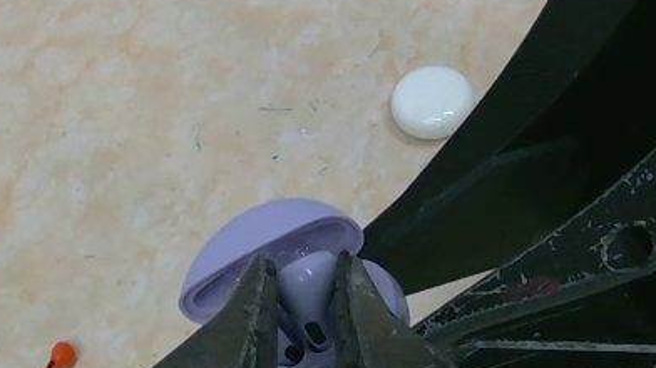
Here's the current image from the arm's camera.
The gripper backs away from the white disc by moving to the left.
Measured against the white disc, the pale purple charging case at (281, 230) falls to the left in the image.
Pushing the white disc to the pale purple charging case at (281, 230) moves it, in depth from the camera, closer
Considering only the image's vertical axis, the way the pale purple charging case at (281, 230) lies from the white disc is down.
